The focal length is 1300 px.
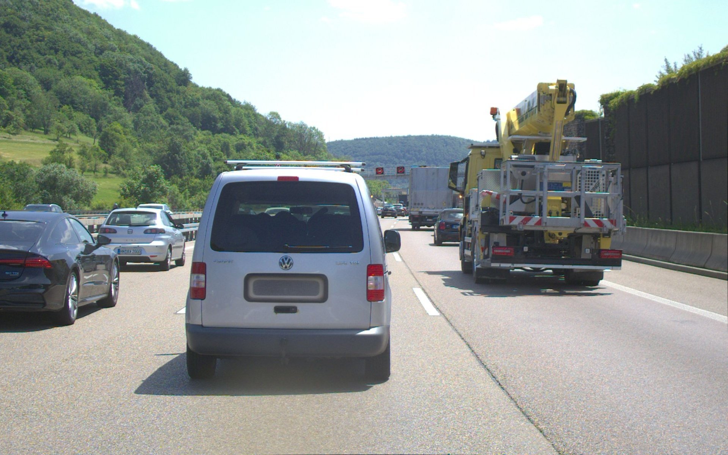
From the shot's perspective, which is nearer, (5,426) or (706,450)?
(706,450)

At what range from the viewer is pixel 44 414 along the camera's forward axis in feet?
30.7

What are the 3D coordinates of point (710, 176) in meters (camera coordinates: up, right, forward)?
(1.38, 10.52, 39.16)

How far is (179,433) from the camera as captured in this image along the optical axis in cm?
868

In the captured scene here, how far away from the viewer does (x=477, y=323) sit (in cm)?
1669

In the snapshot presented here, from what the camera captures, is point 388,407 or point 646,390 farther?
point 646,390

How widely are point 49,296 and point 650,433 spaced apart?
8499 mm

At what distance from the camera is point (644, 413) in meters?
9.58

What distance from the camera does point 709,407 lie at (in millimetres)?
9921

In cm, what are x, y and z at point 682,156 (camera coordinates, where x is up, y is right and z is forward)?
(220, 1064, 4309)

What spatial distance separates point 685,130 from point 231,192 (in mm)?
34137

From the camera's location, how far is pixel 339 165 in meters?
11.1

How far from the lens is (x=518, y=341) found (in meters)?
14.5

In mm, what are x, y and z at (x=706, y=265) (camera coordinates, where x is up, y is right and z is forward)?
(-1000, 8202, 30872)

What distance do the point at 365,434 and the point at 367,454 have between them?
31.6 inches

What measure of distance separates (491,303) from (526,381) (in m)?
8.94

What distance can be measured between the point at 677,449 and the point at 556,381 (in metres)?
3.02

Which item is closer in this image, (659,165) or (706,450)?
(706,450)

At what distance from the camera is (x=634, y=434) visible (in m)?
8.67

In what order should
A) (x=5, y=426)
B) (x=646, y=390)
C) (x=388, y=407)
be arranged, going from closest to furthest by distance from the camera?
(x=5, y=426), (x=388, y=407), (x=646, y=390)

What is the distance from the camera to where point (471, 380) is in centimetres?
1118

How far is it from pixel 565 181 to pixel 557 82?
1748 millimetres

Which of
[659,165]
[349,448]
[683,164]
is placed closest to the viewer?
[349,448]
